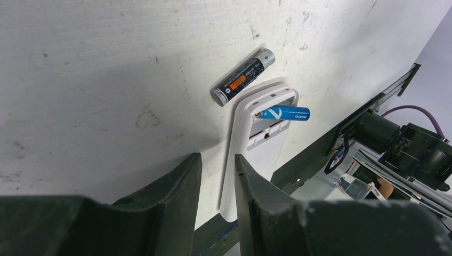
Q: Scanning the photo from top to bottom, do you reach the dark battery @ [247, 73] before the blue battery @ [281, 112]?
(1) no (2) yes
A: 2
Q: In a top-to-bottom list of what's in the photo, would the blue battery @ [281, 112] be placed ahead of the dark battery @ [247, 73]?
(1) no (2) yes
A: 1
